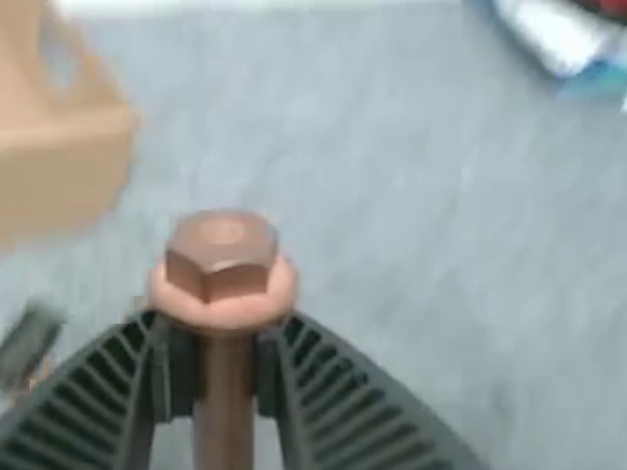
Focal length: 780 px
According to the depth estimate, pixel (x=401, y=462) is 9.0 cm from the camera.
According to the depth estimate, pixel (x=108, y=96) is 37.3 cm from the camera.
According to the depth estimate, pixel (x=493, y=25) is 67.6 cm from the camera.
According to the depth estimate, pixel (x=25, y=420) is 9.6 cm from the camera.
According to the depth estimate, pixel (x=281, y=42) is 55.6 cm from the camera.
